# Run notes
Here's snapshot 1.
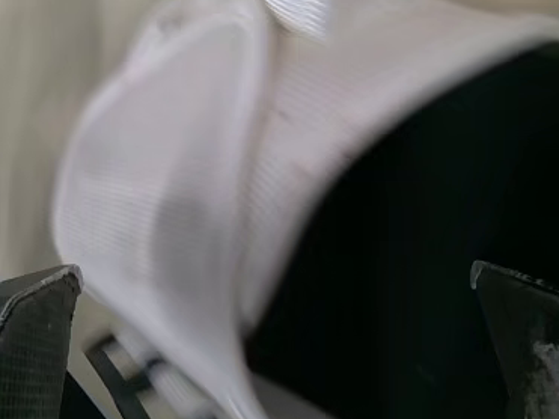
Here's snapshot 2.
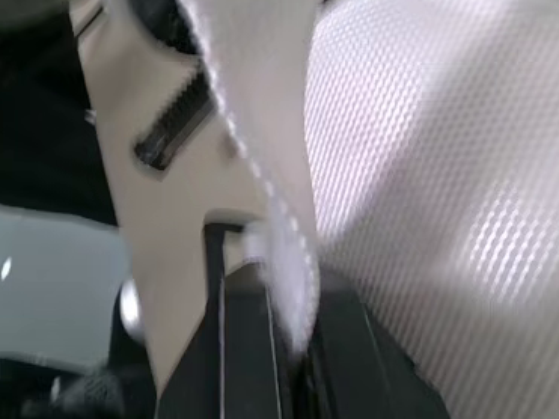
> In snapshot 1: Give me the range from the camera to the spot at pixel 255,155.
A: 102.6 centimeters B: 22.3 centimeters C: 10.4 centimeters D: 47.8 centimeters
C: 10.4 centimeters
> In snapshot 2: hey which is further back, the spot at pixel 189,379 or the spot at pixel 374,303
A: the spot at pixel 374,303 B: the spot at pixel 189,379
A: the spot at pixel 374,303
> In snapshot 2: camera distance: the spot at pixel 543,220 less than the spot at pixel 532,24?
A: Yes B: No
A: Yes
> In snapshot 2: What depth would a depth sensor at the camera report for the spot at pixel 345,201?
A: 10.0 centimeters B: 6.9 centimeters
A: 10.0 centimeters
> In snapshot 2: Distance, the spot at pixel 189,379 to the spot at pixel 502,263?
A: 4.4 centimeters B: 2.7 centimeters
A: 4.4 centimeters
